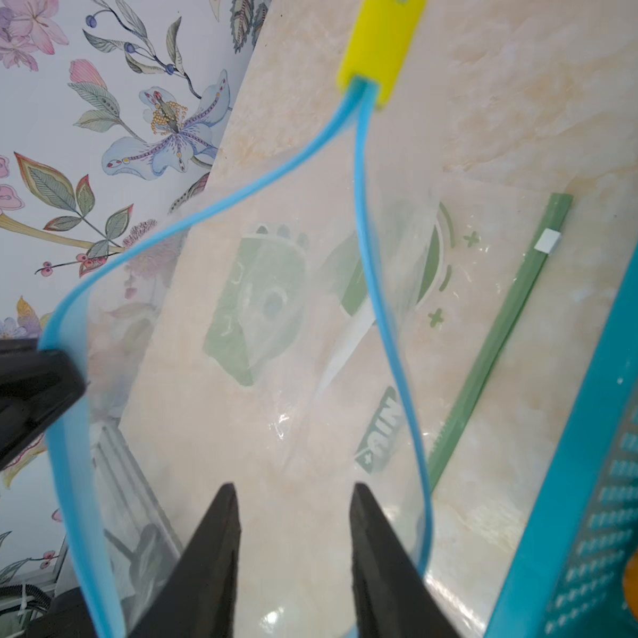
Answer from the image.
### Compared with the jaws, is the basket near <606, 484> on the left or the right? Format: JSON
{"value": "right"}

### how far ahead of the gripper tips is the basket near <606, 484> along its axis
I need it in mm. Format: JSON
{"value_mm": 30}

